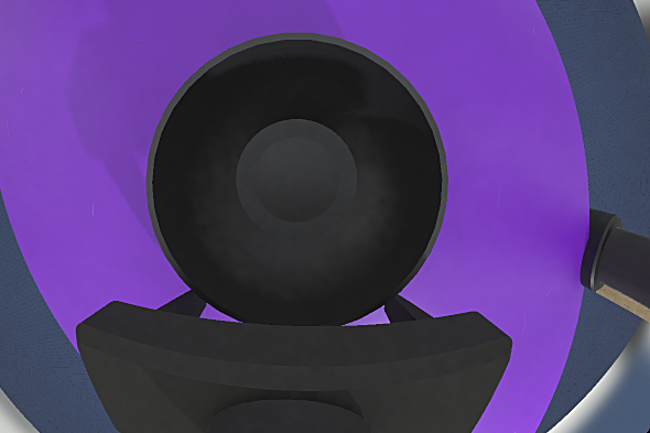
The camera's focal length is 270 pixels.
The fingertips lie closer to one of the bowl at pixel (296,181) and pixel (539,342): the bowl.
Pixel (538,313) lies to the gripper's right.
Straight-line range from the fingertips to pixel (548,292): 243 millimeters.
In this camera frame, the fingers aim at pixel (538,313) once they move down.
